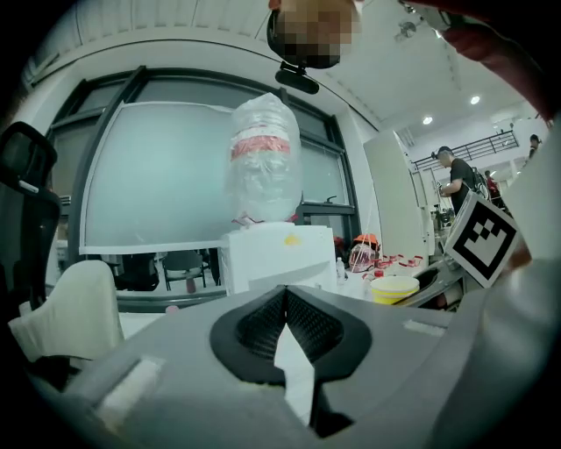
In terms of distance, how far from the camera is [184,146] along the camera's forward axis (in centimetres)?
76.7

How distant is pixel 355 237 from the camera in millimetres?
1507

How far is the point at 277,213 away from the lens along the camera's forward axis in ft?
1.235

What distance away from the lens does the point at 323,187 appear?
4.524 feet

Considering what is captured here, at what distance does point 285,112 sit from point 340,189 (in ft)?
4.437

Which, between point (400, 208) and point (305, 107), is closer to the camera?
point (400, 208)

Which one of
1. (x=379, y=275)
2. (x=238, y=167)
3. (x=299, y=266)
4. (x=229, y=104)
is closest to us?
(x=299, y=266)

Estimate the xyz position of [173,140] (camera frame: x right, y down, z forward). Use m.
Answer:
(-0.800, -0.593, 0.722)

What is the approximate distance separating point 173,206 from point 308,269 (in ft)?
2.921

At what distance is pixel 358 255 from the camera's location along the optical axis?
1.182 m

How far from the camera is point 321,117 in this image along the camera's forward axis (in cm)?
168.5

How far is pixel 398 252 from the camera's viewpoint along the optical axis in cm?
105.7

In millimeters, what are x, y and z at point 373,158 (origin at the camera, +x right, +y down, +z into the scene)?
(1066, -724, 1261)

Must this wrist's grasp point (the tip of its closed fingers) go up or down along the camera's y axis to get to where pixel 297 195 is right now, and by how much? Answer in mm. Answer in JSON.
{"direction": "up", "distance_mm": 132}

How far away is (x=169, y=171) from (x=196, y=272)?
3.954 feet

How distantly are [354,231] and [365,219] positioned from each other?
0.211 m

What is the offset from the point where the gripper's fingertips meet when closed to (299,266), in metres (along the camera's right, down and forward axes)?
(0.034, 0.054, 0.191)

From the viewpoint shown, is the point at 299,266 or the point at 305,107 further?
the point at 305,107

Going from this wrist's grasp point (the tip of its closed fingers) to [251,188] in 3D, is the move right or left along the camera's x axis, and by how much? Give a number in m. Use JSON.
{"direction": "left", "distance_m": 0.085}

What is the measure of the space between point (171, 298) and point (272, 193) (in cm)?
101.3

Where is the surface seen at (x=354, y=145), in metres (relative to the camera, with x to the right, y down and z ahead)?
(0.953, -0.990, 1.459)

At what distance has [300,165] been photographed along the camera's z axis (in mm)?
445

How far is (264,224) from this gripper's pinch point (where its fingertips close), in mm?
269

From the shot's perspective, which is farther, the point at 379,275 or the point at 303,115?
the point at 303,115

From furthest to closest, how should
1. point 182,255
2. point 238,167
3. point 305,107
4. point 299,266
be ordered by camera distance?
point 305,107 > point 182,255 > point 238,167 > point 299,266

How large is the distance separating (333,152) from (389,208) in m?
0.966

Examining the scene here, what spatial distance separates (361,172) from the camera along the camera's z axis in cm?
141.8
